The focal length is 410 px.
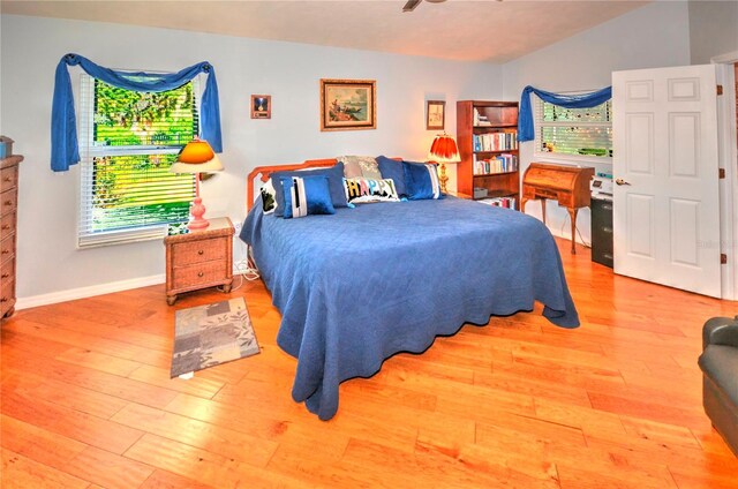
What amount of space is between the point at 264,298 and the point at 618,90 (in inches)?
149

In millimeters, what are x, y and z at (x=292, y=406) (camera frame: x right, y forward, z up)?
(-393, 2115, -831)

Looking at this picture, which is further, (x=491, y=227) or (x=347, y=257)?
(x=491, y=227)

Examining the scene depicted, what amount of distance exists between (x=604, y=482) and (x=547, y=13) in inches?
163

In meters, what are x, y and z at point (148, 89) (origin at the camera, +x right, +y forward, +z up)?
(-1.89, 3.52, 1.32)

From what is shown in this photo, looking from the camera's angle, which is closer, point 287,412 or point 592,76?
point 287,412

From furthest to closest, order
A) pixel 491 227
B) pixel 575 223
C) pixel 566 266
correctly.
pixel 575 223
pixel 566 266
pixel 491 227

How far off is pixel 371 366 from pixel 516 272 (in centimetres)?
124

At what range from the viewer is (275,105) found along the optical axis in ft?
13.6

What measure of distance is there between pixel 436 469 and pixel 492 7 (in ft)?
12.5

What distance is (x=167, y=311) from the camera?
3324 mm

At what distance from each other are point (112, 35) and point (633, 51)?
4937 mm

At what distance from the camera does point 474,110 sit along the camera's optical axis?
17.3ft

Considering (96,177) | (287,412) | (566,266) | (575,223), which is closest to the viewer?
(287,412)

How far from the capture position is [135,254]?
150 inches

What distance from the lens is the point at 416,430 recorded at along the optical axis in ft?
6.29

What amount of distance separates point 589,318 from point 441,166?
2.57m

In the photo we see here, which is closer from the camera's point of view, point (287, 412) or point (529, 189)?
point (287, 412)

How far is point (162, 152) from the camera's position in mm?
3793

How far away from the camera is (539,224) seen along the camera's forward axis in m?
2.97

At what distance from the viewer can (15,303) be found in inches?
129

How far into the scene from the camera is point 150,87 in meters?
3.52

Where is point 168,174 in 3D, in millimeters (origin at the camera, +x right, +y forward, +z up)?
(-1868, 3852, 652)
